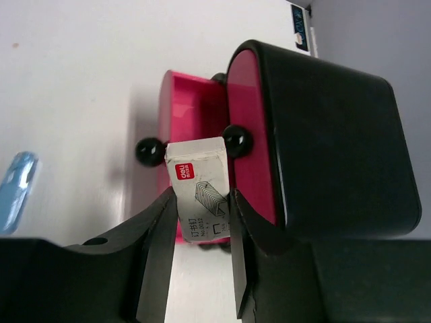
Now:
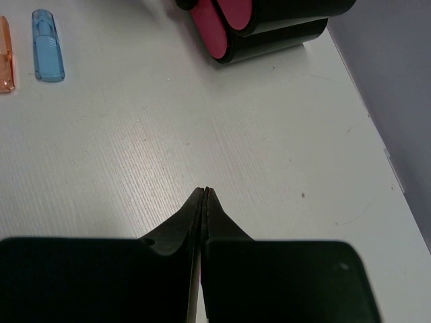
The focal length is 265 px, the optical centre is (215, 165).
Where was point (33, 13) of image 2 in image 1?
[18, 153]
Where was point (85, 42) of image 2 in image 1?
[60, 192]
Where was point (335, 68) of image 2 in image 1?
hidden
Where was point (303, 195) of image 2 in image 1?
out of view
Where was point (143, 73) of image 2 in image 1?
hidden
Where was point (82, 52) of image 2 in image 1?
[50, 202]
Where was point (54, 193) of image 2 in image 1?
out of view
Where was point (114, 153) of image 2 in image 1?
out of view
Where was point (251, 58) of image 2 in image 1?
hidden
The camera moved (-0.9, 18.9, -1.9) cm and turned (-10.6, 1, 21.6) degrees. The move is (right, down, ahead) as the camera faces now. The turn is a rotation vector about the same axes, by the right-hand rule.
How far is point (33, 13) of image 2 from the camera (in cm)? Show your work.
Match in image 1: (18, 153)
Lens distortion: small
Without the rotation = (18, 153) rotated by (10.6, -1, -21.6) degrees = (11, 180)
Shift in y = 180 - 13 = 167 px
Pixels from centre = 180 - 165 = 15 px
Depth = (focal length * move down - pixels from centre * move ahead) / shift = (265 * 18.9 - 15 * (-1.9)) / 167 = (5008.5 - (-28.5)) / 167 = 5037 / 167 = 30.2 cm
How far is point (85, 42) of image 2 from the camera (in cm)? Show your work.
Match in image 1: (60, 192)
Lens distortion: small
Without the rotation = (60, 192) rotated by (10.6, -1, -21.6) degrees = (69, 199)
Shift in y = 199 - 42 = 157 px
Pixels from centre = 199 - 165 = 34 px
Depth = (focal length * move down - pixels from centre * move ahead) / shift = (265 * 18.9 - 34 * (-1.9)) / 157 = (5008.5 - (-64.6)) / 157 = 5073.1 / 157 = 32.3 cm
